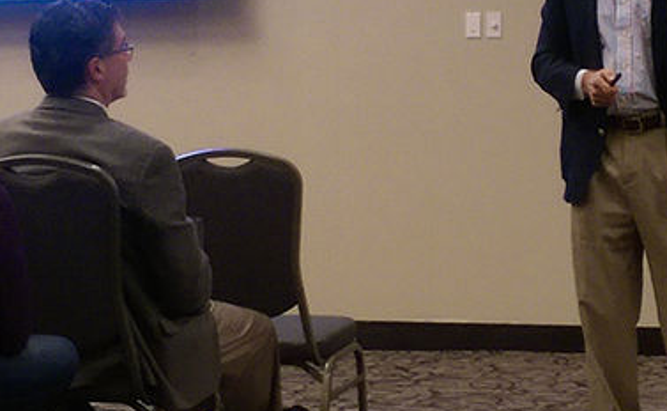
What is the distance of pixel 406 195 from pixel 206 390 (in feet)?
10.0

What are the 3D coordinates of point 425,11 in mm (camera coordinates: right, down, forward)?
(370, -778, 6184)

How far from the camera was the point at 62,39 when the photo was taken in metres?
3.34

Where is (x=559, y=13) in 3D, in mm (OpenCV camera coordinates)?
(544, -461, 3698)

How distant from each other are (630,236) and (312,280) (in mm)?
2871

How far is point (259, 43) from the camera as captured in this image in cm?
632

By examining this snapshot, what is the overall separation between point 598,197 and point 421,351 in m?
2.73

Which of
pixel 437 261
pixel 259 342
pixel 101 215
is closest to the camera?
pixel 101 215

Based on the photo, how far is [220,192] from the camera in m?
3.72

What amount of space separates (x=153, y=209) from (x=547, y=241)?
3.25 meters

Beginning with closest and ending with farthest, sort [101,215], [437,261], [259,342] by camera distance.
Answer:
[101,215], [259,342], [437,261]

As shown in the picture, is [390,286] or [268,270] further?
[390,286]

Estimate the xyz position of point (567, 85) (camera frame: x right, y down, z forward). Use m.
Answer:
(0.53, -0.27, 3.52)

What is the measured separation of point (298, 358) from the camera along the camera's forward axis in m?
3.76

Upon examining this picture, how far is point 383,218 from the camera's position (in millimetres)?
6296

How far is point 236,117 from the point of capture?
6.37 m

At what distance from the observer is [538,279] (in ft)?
20.2

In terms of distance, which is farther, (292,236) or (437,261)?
(437,261)

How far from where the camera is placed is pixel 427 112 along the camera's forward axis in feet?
20.4

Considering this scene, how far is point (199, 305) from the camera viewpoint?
10.7 feet

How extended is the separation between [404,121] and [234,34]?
79 cm

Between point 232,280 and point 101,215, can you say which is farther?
point 232,280

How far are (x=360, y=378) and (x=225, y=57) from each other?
267 centimetres
